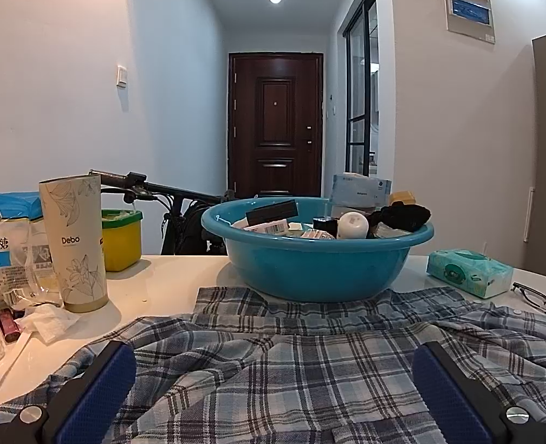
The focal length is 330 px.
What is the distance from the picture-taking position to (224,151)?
397.2 cm

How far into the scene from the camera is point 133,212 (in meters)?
0.531

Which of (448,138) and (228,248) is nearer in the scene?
(228,248)

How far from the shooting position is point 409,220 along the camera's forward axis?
16.94 inches

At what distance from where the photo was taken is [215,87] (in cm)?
328.6

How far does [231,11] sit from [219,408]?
12.377 feet

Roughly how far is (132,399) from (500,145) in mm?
1953

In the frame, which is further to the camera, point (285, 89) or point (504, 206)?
point (285, 89)

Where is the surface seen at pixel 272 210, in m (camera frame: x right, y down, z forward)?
(-0.001, -0.015, 0.444)

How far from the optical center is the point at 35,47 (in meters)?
0.677

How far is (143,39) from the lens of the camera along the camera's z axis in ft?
4.648

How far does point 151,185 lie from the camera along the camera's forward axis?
2.616 feet

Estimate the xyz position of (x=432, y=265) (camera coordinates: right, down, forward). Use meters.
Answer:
(0.262, 0.069, 0.499)

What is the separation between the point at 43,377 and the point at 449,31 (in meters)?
1.995

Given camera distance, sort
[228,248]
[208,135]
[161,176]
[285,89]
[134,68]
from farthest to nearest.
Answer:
1. [285,89]
2. [208,135]
3. [161,176]
4. [134,68]
5. [228,248]

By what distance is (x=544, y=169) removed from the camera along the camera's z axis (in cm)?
140.2

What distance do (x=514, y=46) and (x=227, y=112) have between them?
10.980 feet

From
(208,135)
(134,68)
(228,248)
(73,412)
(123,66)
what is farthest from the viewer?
(208,135)

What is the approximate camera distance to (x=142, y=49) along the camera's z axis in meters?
1.426

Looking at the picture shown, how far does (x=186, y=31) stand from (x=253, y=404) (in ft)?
8.223

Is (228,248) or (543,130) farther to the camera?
(543,130)

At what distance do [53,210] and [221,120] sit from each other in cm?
359.8

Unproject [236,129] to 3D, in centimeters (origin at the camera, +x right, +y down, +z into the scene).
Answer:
(-46.1, -117.8, 410.4)
